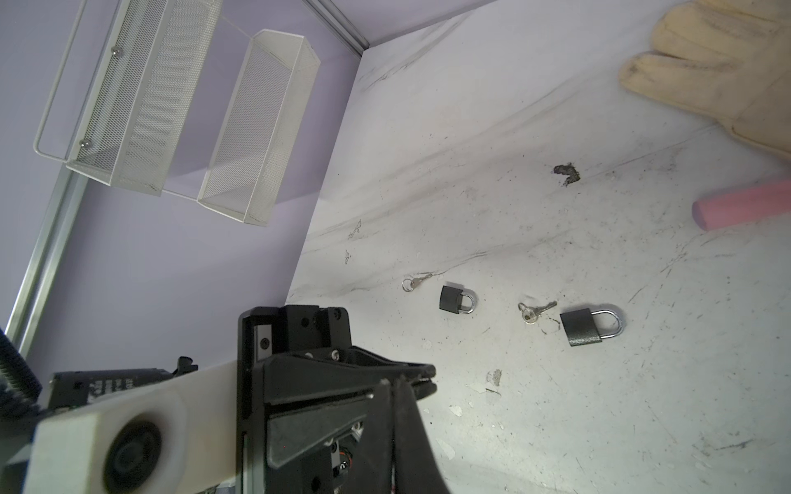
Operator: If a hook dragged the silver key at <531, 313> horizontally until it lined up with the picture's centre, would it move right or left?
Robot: left
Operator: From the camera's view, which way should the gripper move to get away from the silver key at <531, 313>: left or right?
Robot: left
